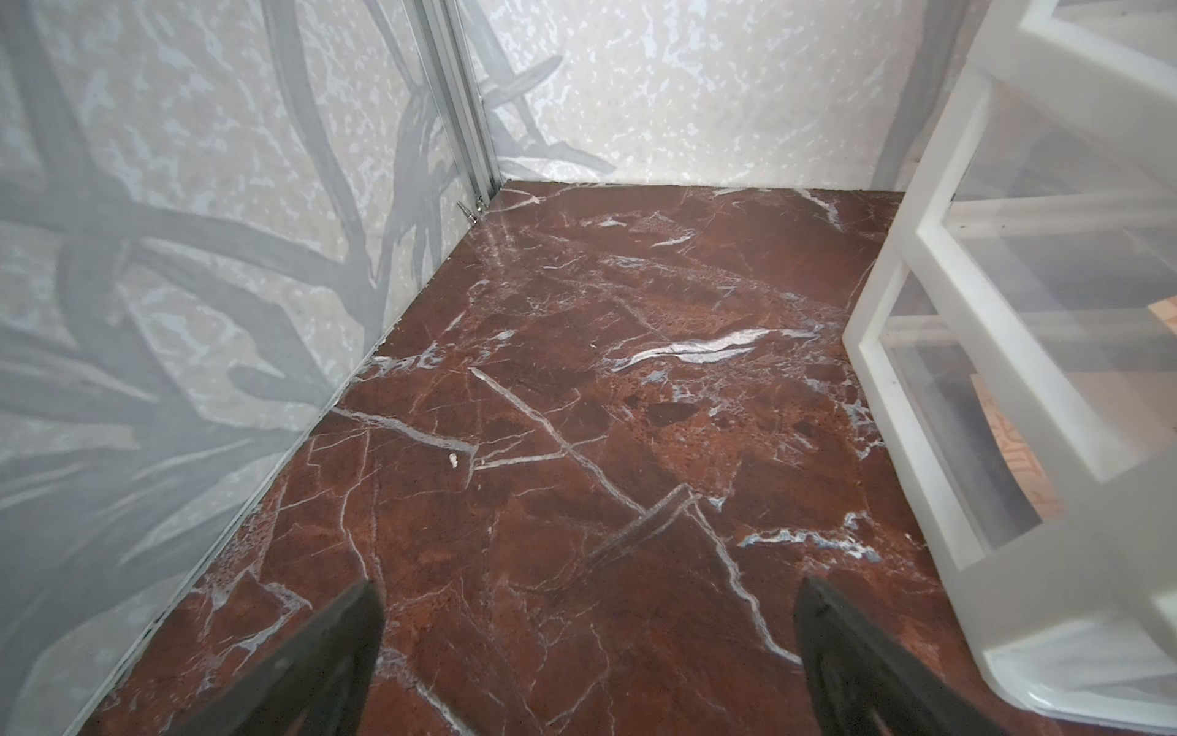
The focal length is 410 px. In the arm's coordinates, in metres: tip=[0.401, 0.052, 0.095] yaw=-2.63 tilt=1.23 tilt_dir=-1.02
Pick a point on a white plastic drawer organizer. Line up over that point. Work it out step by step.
White plastic drawer organizer: at (1011, 333)
Going straight down, the gripper lands at: (610, 672)
Error right in the image ≈ 0.134 m
Error up in the image ≈ 0.066 m
Image right, in the arm's axes = (cos(yaw), sin(yaw)) = (cos(-2.63), sin(-2.63)) = (-0.872, -0.490)
Image up, in the arm's axes = (-sin(yaw), cos(yaw)) = (0.490, -0.872)
Move = error right × image right + error up × image up = 0.134 × (-0.872, -0.490) + 0.066 × (0.490, -0.872) = (-0.085, -0.123) m
Goal = tip + move = (0.401, 0.052) + (-0.085, -0.123) = (0.316, -0.071) m
Length of the move = √((-0.085)² + (-0.123)²) = 0.150 m
Lined up before moving (within 0.02 m)? 0.150 ≥ 0.02, so no
